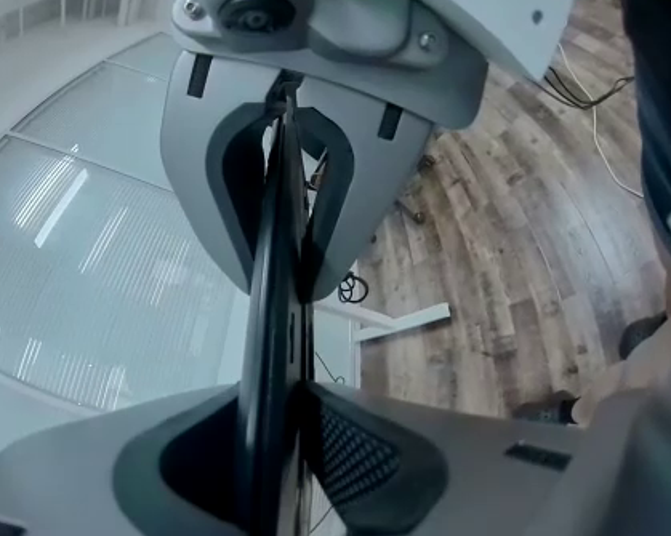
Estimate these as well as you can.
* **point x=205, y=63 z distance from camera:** 2.1 in
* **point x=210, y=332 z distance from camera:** 34.4 in
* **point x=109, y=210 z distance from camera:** 28.3 in
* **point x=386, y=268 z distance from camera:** 55.2 in
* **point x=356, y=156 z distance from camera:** 3.1 in
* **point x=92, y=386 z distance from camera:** 20.0 in
